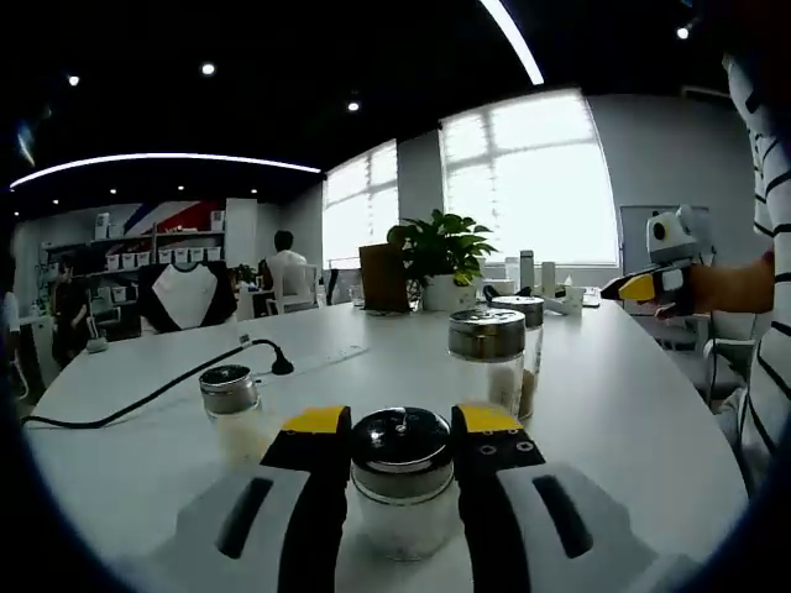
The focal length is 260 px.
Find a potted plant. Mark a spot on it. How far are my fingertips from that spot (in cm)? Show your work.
Where the fingertips would meet: pixel (398, 393), depth ≈ 12.4 cm
Potted plant: pixel (440, 247), depth ≈ 88.1 cm
Forward = object depth - fingertip depth = 88.1 - 12.4 = 75.7 cm
Right of the fingertips ≈ 13.1 cm
Down from the fingertips ≈ -20.8 cm
Total distance = sqrt(forward^2 + right^2 + down^2) = sqrt(75.7^2 + 13.1^2 + (-20.8)^2) = 79.6 cm
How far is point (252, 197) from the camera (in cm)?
437.8
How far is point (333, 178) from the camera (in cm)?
399.5
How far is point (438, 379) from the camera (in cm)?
34.9
